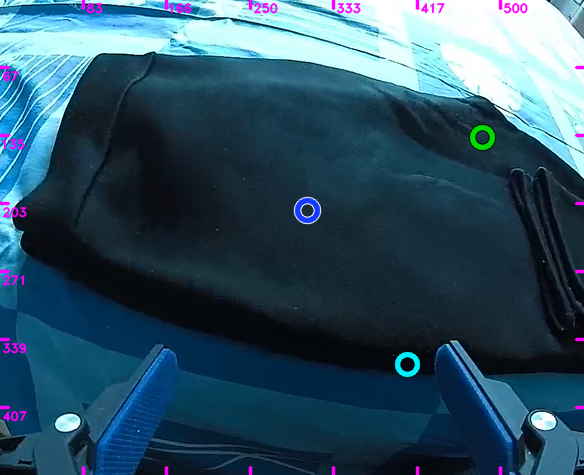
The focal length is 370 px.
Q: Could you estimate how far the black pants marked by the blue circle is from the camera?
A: About 6.9 inches
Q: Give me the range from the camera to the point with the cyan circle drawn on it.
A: About 6.3 inches
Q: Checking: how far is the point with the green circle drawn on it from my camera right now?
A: About 10.1 inches
